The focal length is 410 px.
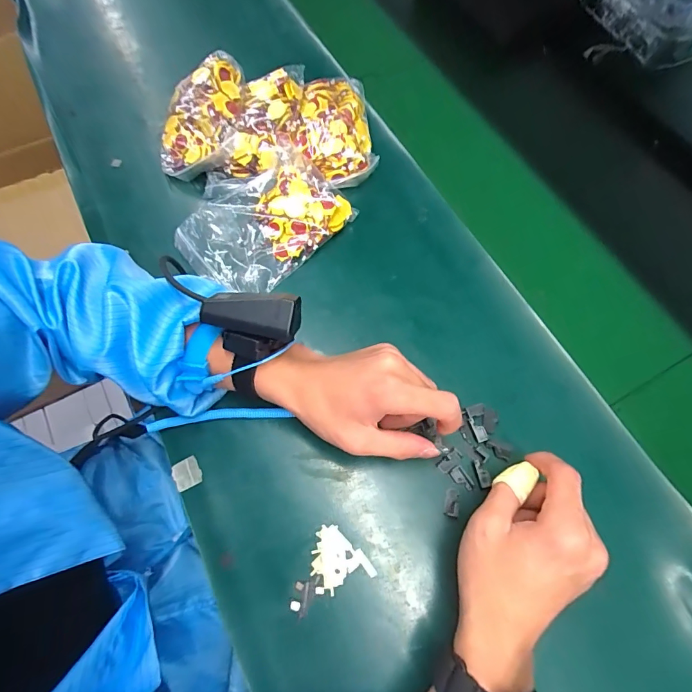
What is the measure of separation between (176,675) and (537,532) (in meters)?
0.334

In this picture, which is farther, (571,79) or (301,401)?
(571,79)

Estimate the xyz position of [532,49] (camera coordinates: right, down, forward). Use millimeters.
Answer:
(285, -455, 623)

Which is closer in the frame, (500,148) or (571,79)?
(500,148)

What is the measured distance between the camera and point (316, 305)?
39.5 cm

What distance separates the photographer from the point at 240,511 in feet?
1.090

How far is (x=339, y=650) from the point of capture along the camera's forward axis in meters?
0.301

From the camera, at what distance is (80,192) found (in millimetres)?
449

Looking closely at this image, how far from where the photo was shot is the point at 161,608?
391 millimetres

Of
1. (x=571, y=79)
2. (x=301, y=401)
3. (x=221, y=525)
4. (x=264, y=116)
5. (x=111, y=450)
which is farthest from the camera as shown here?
(x=571, y=79)

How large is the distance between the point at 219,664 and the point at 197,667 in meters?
0.032

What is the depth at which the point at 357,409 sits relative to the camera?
278 mm

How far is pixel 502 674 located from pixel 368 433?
158mm

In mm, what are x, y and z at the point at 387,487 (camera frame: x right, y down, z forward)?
(35, 118, 345)

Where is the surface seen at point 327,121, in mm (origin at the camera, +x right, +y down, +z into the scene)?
(-20, -247, 447)

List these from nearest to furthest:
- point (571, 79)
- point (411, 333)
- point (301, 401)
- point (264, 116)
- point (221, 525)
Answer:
point (301, 401)
point (221, 525)
point (411, 333)
point (264, 116)
point (571, 79)

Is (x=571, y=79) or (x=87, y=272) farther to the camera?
(x=571, y=79)

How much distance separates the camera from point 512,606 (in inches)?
10.11

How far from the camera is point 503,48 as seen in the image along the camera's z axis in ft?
2.128

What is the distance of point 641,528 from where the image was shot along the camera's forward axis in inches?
13.07

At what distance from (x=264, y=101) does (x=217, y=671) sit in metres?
0.580

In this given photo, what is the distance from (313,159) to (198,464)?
325mm

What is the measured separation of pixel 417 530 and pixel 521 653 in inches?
3.98
